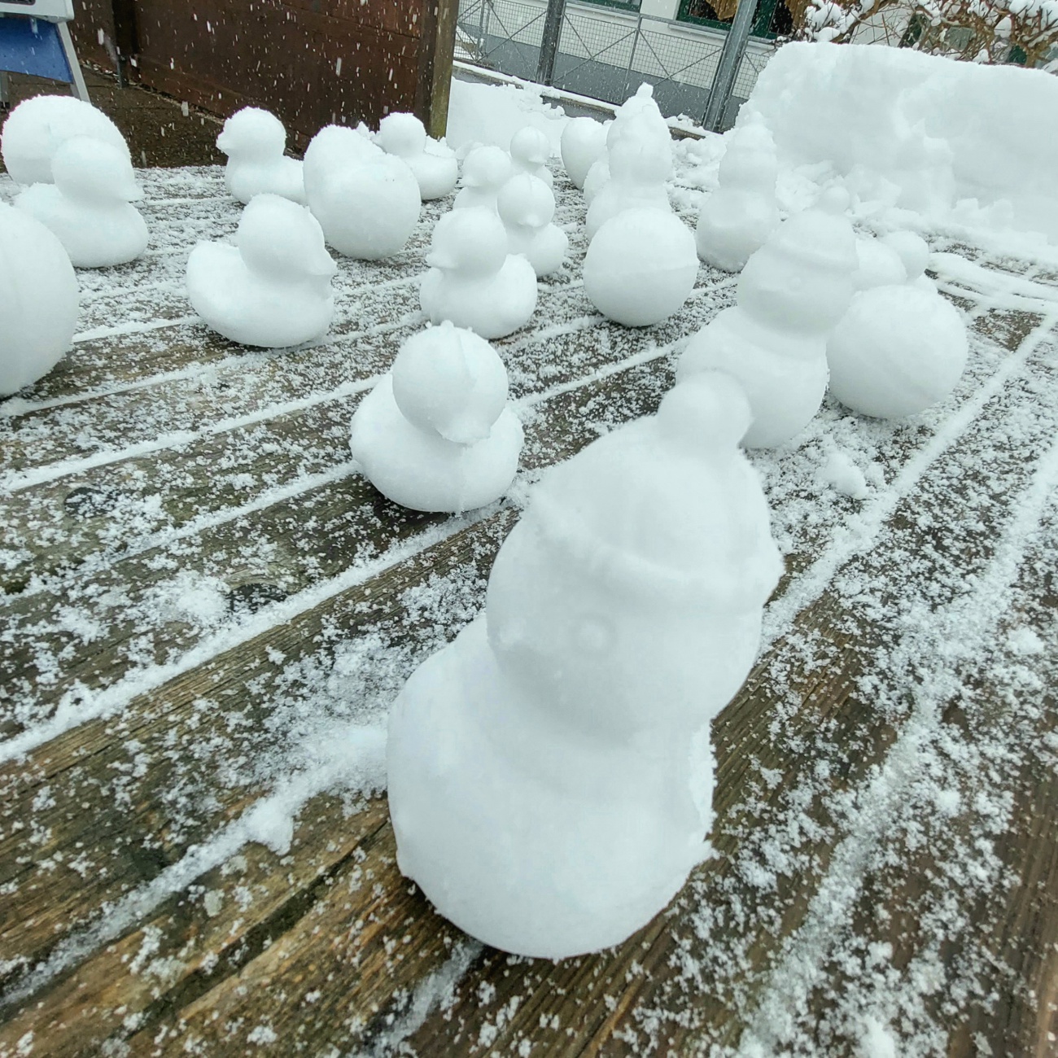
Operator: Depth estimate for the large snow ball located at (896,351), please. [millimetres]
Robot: 399 mm
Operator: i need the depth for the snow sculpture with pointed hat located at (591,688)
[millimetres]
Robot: 163 mm
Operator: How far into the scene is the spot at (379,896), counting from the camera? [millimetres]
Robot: 208 mm
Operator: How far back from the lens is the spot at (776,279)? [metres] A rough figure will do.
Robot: 0.35 m
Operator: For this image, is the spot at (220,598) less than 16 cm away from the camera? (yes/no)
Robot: No
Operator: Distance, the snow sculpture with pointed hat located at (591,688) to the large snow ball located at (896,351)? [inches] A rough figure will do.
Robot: 12 in
